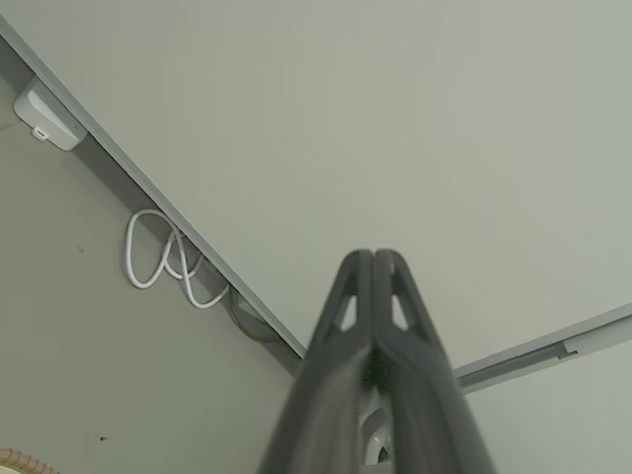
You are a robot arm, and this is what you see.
lens-to-partition at <550, 81> distance	60.8 cm.
the spot at <151, 218> camera range	87.0 cm.
which farther the spot at <100, 458> vs the spot at <150, 384>	The spot at <150, 384>.
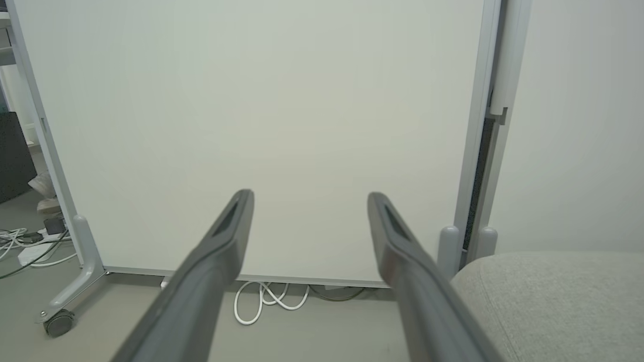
lens-to-seat at <585, 304> distance	27.6 cm.
the spot at <90, 27> camera range	57.1 cm.
which farther the spot at <576, 266> vs the spot at <217, 250>	The spot at <576, 266>.
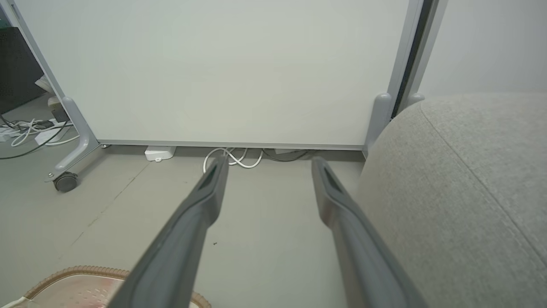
lens-to-light grey seat at <470, 192> distance	15.4 cm.
the white wheeled panel at <214, 72> camera range	55.2 cm.
which farther the spot at <311, 42> vs the spot at <67, 218>	The spot at <67, 218>.
